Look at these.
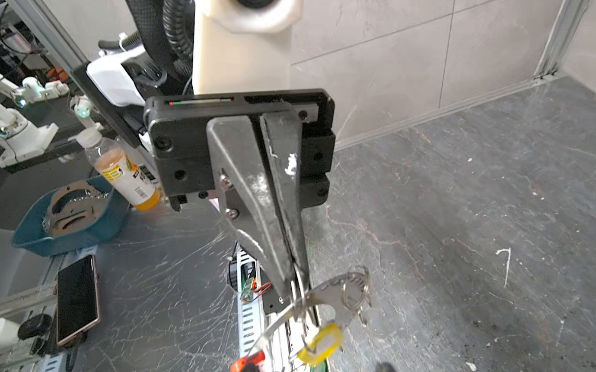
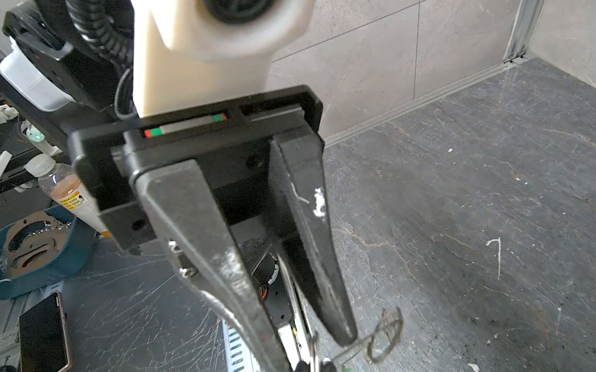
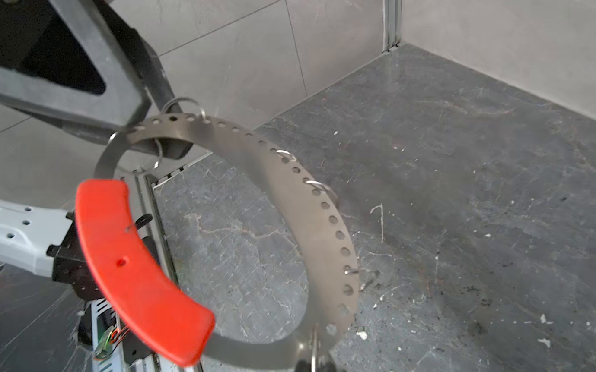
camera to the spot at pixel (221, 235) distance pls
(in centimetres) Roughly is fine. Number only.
51
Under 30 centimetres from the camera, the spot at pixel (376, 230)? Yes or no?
no
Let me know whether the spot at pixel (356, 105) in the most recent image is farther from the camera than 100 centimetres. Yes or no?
no
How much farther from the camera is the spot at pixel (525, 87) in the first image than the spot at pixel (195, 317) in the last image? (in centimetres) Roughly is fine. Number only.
59
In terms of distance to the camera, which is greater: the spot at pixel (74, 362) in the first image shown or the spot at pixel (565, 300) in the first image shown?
spot at pixel (74, 362) in the first image shown
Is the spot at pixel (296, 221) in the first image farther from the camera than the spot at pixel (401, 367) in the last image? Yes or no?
no
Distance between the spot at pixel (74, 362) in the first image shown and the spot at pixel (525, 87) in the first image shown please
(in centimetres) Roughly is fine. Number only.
109
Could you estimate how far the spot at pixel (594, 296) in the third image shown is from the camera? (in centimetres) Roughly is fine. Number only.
30
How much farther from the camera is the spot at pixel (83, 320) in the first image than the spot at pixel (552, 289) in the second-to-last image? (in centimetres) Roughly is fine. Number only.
17
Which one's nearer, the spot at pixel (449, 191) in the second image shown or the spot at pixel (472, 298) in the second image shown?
spot at pixel (472, 298) in the second image shown
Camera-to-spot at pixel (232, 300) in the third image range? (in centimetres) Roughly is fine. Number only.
42
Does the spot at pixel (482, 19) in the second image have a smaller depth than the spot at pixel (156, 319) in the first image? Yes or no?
no
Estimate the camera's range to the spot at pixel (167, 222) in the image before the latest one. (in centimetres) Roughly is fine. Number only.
10
